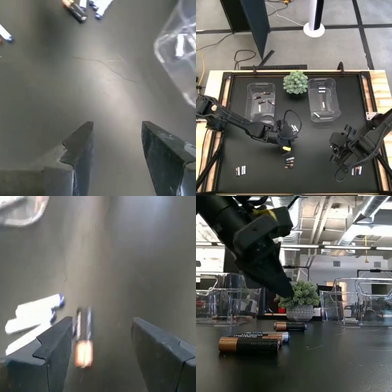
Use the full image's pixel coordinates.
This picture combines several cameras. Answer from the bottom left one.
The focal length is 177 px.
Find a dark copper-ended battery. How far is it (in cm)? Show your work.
Position in the image: (84, 338)
Edges: (83, 307), (83, 367)
Span in the image = 367 − 307 = 60 px
True span ≈ 5.2 cm
Distance = focal length × true span ÷ span in the image = 177 × 5.2 ÷ 60 = 15.3 cm
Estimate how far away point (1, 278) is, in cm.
18.0
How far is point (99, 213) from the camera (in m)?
0.213
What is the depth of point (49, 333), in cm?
7.9
